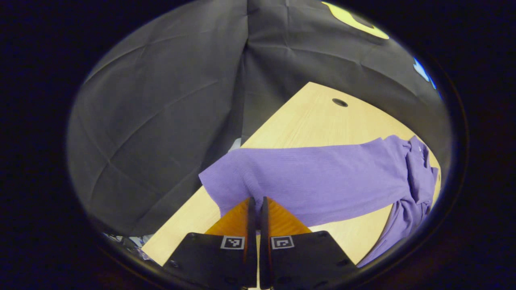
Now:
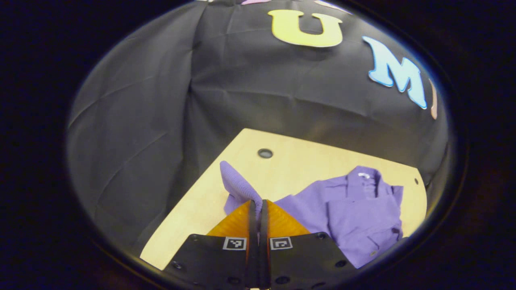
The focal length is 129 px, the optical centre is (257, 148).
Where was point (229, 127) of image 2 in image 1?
[290, 81]
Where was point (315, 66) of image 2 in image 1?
[374, 44]
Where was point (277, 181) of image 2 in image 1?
[360, 128]
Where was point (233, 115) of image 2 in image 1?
[298, 69]
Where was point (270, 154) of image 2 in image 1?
[344, 105]
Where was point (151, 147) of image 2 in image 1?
[199, 94]
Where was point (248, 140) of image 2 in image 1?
[319, 92]
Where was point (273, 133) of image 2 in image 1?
[338, 92]
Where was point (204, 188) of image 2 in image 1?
[291, 121]
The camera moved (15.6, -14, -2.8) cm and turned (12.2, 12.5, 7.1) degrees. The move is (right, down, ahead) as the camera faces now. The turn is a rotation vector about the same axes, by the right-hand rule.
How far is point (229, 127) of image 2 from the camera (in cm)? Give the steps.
Same point in image 1: (290, 81)
Lens distortion: too large to triangulate
Depth by eye ≈ 69.6 cm
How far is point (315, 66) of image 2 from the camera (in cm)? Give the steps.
Same point in image 1: (374, 44)
Lens distortion: too large to triangulate
Depth by eye ≈ 37.3 cm
